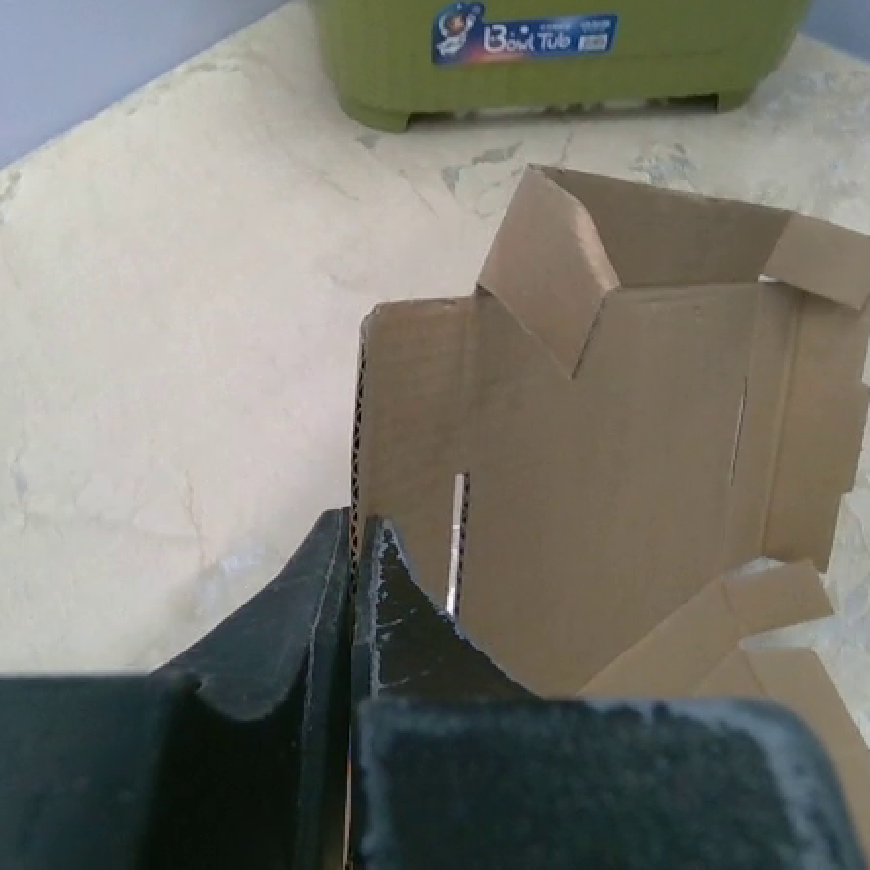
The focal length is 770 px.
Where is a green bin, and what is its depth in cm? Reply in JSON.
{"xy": [439, 18], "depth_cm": 47.2}
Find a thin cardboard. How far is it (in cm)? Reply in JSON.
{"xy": [639, 400], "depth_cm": 24.1}
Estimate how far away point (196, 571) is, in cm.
38.8
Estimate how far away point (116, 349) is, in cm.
46.2
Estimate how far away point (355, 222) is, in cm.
51.6
